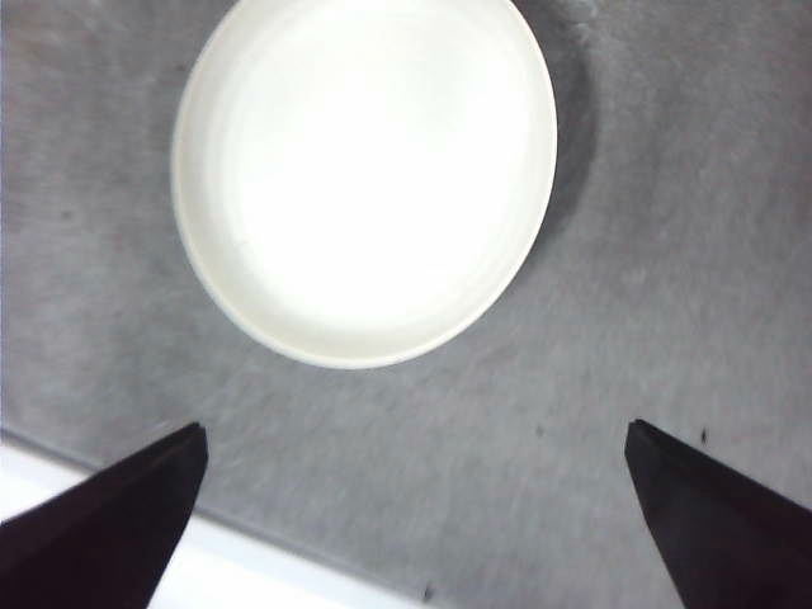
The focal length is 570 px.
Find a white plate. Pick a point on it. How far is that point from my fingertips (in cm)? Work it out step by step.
Where the fingertips would meet: pixel (420, 439), depth: about 12.3 cm
White plate: pixel (366, 171), depth: about 30.8 cm
Ahead = object depth - fingertip depth = 30.8 - 12.3 = 18.5 cm
Right of the fingertips: about -2.8 cm
Down from the fingertips: about -10.0 cm
Total distance = sqrt(ahead^2 + right^2 + down^2) = sqrt(18.5^2 + (-2.8)^2 + (-10.0)^2) = 21.2 cm
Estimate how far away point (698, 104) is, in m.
0.26
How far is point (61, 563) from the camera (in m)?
0.08
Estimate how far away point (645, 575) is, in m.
0.28
